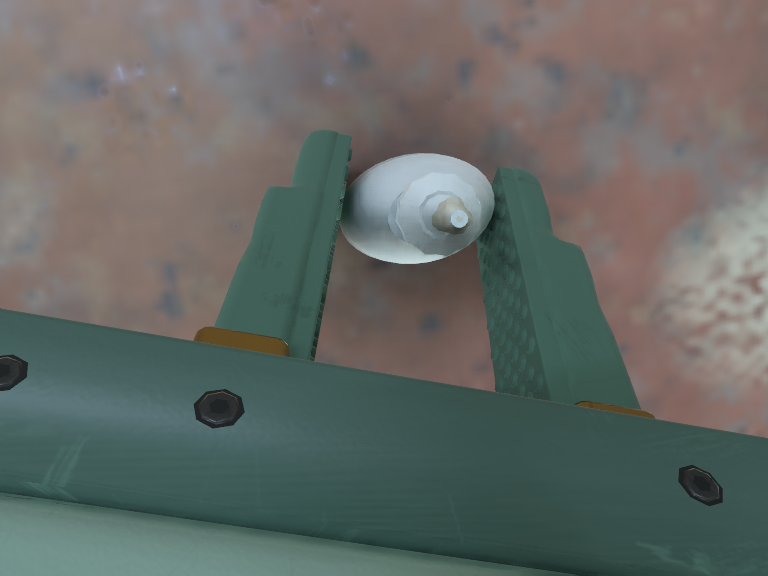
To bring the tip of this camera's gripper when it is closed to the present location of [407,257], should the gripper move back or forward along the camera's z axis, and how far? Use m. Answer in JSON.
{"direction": "back", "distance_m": 0.025}

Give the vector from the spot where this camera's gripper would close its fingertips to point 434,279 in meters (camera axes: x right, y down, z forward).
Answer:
(0.006, 0.023, 0.018)

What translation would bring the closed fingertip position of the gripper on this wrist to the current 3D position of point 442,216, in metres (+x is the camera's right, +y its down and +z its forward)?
(0.000, 0.015, -0.062)

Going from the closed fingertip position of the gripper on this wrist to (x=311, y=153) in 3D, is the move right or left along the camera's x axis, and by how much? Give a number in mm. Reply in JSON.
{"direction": "left", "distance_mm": 23}

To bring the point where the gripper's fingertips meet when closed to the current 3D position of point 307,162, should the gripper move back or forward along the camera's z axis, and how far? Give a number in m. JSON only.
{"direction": "back", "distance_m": 0.023}

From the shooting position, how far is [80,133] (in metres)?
0.157

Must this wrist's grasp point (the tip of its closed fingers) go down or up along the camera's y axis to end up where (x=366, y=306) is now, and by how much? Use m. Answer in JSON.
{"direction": "down", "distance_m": 0.030}

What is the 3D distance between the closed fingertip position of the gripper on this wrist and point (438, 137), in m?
0.020

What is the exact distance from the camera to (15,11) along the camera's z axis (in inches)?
5.99

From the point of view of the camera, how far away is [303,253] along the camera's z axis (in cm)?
10.3

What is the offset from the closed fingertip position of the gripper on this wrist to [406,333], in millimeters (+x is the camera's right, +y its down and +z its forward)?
(-2, 38, 20)

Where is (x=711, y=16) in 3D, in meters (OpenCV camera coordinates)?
(0.086, -0.071, 0.161)

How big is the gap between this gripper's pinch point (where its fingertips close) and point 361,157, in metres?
0.021

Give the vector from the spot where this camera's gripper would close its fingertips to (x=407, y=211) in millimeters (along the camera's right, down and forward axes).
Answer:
(-4, 12, -47)

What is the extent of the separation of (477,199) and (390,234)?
1.7 cm

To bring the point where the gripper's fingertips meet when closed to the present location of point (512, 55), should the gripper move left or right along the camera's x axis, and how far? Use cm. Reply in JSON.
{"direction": "right", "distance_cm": 2.6}

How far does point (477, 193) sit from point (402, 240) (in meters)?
0.017

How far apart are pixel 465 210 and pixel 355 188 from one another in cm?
5.0

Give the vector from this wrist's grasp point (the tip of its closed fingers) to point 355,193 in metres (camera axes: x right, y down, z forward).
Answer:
(-0.014, 0.005, -0.020)

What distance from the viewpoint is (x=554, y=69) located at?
161mm
